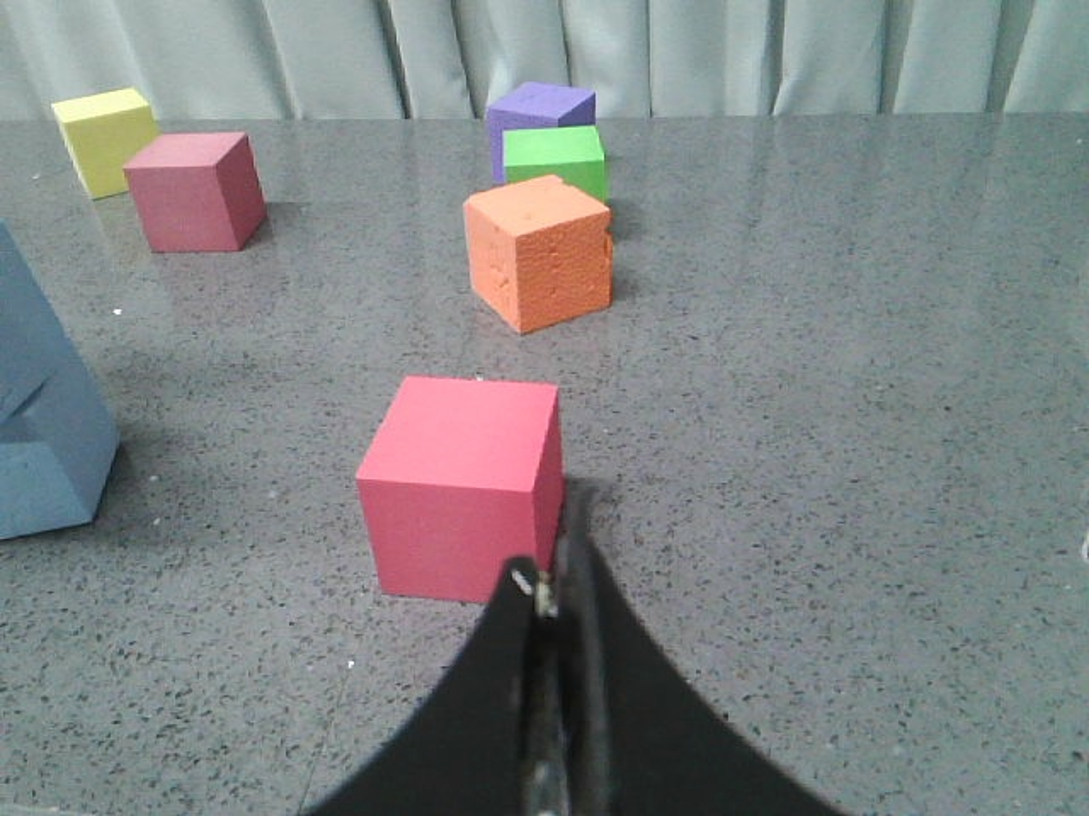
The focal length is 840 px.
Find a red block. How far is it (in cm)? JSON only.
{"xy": [460, 476], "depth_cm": 28.2}
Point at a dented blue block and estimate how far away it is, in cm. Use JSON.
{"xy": [58, 432], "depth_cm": 33.9}
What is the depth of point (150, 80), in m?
0.775
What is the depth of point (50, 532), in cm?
35.5
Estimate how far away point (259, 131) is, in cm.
75.3
